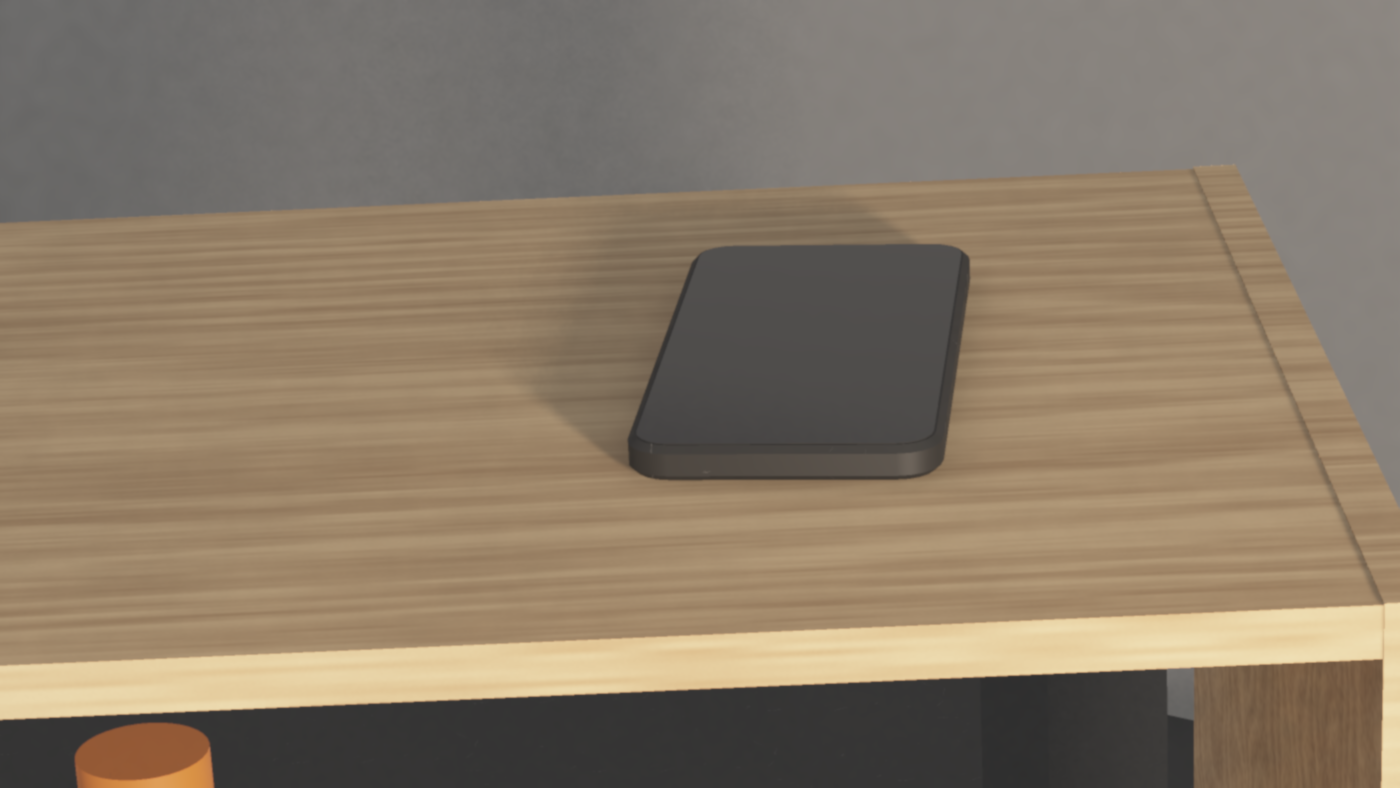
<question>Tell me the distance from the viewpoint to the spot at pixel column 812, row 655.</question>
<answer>0.74 metres</answer>
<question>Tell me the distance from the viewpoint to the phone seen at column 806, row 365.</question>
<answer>0.86 metres</answer>
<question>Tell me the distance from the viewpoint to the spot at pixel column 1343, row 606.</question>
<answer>0.74 metres</answer>
